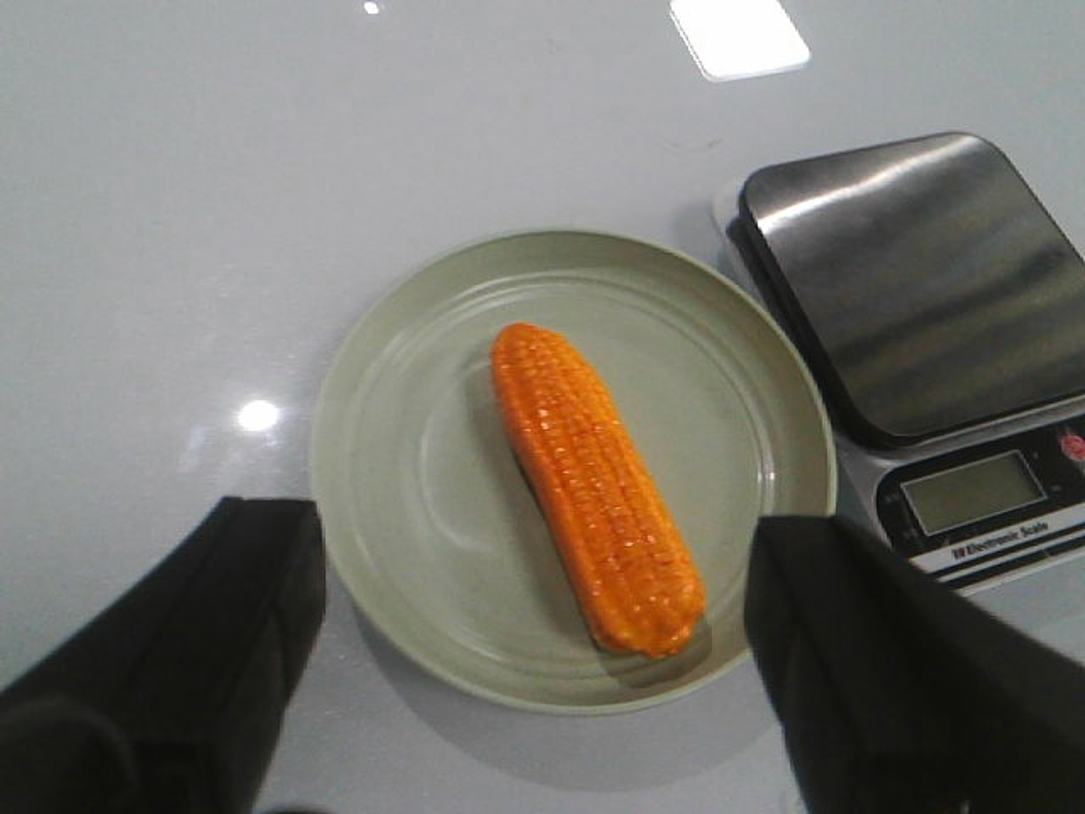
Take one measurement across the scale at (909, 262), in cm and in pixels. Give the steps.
Physical size: about 19.3 cm
Opposite edges: (858, 149), (1057, 561)
Size in pixels = sqrt((1057 - 858)^2 + (561 - 149)^2) = 458 px
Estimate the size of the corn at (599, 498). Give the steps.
Physical size: about 13.0 cm
Opposite edges: (527, 325), (665, 653)
Size in pixels = sqrt((665 - 527)^2 + (653 - 325)^2) = 356 px
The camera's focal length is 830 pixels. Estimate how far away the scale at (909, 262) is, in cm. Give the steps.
Depth = focal length * physical size / size in pixels = 830 * 19.3 / 458 = 35.0 cm
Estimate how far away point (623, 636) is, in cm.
26.6
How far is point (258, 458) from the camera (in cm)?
32.9
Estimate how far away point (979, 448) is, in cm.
32.8
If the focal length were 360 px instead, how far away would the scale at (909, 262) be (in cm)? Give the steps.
Depth = focal length * physical size / size in pixels = 360 * 19.3 / 458 = 15.2 cm
